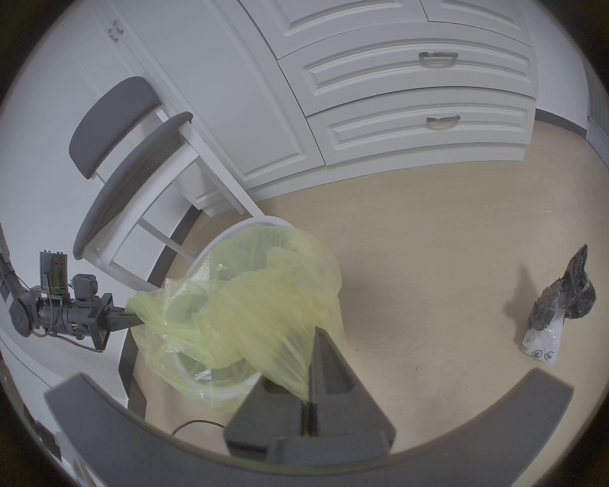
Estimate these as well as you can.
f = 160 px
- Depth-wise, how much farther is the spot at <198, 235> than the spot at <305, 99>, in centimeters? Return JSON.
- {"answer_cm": 51.1}
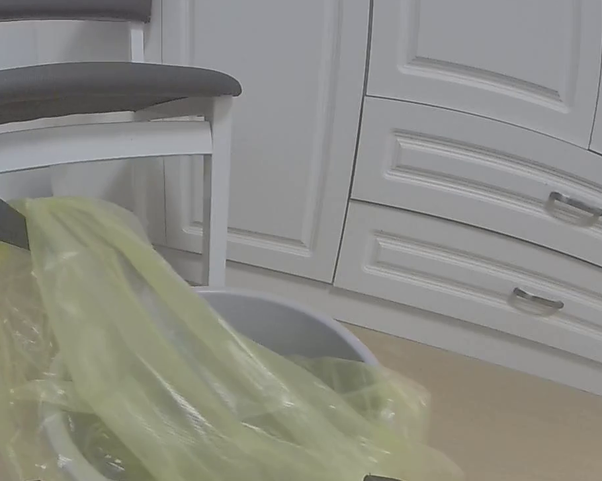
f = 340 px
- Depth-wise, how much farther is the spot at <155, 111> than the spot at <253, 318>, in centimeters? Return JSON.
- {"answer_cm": 22.6}
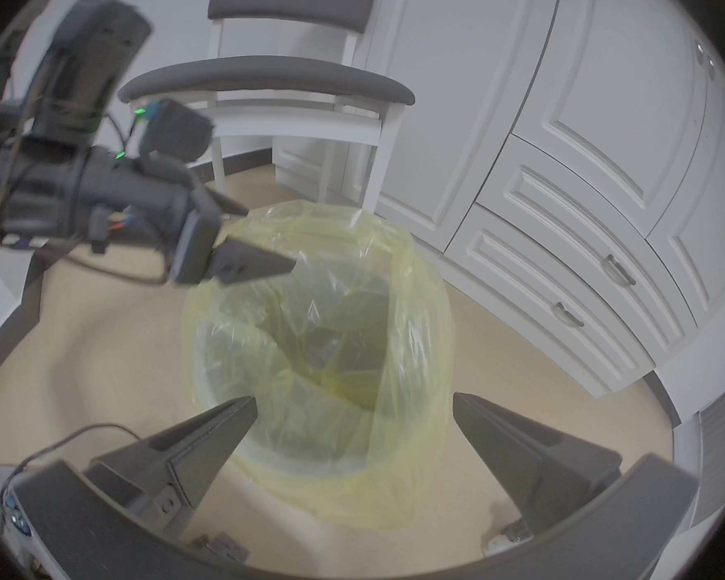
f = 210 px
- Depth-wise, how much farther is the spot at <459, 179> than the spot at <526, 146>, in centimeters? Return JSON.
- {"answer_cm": 13.1}
